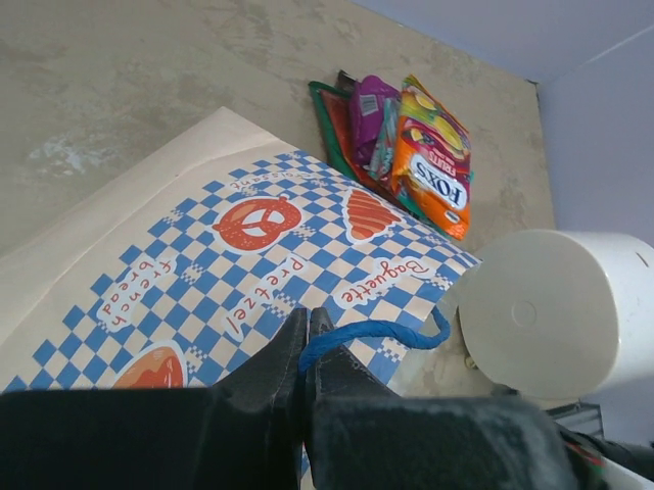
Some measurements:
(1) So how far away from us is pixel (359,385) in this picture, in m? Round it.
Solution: 0.08 metres
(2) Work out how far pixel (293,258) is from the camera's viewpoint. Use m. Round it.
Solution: 0.20 metres
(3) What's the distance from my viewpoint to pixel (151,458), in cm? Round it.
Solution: 3 centimetres
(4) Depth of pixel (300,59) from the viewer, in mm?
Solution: 583 millimetres
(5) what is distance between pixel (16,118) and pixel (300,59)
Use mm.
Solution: 362 millimetres
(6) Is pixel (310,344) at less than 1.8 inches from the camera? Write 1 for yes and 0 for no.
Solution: 0
